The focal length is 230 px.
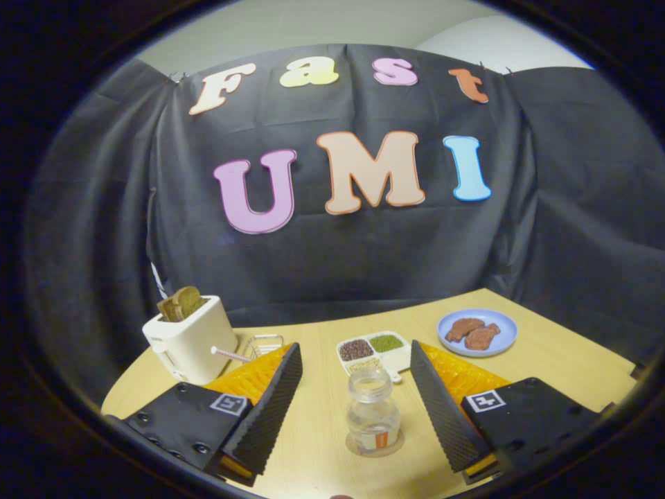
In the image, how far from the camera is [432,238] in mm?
728

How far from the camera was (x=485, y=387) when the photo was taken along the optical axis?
6.3 cm

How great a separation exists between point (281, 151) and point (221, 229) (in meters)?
0.34

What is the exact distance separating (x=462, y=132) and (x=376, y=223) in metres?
0.60

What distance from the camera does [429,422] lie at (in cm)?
21.3

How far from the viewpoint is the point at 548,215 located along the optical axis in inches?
28.00

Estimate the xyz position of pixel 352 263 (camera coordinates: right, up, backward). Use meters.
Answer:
(0.062, -0.049, -0.720)

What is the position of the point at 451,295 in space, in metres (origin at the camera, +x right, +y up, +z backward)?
(0.443, -0.198, -0.754)

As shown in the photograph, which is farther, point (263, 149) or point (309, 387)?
point (263, 149)

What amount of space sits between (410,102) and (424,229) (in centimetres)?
58.2

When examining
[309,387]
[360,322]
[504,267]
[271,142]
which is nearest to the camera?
[309,387]

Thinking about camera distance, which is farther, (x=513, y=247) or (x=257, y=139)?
(x=513, y=247)

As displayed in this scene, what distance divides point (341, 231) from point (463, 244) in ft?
1.50

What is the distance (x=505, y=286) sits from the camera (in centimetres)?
78.9

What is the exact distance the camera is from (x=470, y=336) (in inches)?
15.75

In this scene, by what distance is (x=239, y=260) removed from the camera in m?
0.69

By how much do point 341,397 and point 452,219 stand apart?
724 mm

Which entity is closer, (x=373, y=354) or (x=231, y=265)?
(x=373, y=354)

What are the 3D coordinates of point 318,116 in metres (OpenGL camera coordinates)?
(-0.063, 0.516, -0.645)

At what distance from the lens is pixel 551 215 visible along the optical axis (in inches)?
27.51

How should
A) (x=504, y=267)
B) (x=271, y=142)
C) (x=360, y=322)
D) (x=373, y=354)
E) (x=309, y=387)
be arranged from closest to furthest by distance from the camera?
1. (x=309, y=387)
2. (x=373, y=354)
3. (x=360, y=322)
4. (x=271, y=142)
5. (x=504, y=267)

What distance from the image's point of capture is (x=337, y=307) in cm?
74.1

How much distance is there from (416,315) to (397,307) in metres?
0.19
